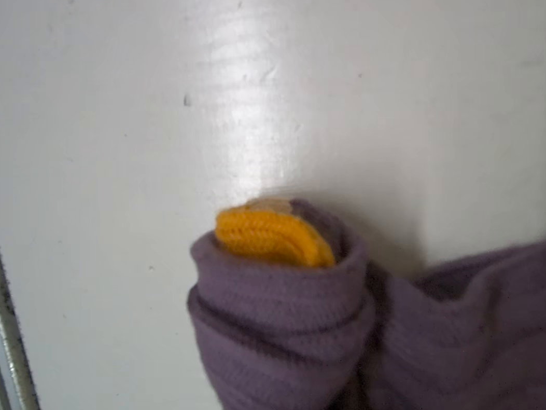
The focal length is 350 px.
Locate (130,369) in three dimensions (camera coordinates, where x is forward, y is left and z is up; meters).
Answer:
(0.130, 0.054, -0.058)

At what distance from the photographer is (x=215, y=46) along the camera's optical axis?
9.5cm

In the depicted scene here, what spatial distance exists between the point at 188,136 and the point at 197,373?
2.95 inches

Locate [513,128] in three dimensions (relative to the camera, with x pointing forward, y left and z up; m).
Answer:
(0.076, -0.052, 0.015)

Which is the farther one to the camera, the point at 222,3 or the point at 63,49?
the point at 63,49

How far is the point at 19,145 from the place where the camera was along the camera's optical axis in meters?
0.127

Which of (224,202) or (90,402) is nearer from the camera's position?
(224,202)

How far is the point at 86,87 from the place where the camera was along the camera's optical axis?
0.366 feet

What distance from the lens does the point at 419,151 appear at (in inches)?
3.27

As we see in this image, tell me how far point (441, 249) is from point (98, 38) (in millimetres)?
112

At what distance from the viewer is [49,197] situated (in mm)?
127

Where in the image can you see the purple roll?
(276, 332)

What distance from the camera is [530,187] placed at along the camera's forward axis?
7.7 cm

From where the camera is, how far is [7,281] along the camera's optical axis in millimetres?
145

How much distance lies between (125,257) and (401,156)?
0.093 metres

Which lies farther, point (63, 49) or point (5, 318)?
point (5, 318)

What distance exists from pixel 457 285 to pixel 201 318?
61 millimetres

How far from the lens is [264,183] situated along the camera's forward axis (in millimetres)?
97
